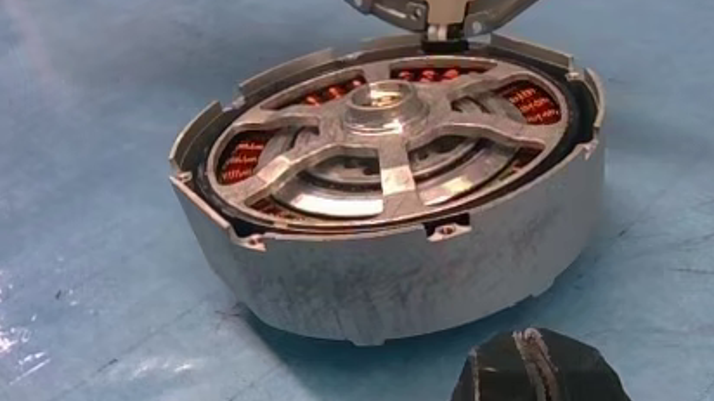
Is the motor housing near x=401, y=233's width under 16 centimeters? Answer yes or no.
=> yes
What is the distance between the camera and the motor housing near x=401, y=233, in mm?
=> Looks like 123 millimeters.
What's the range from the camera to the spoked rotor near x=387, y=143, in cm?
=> I'd estimate 15.3 centimeters.
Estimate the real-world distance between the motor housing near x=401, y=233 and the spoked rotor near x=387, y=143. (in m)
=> I get 0.037 meters.
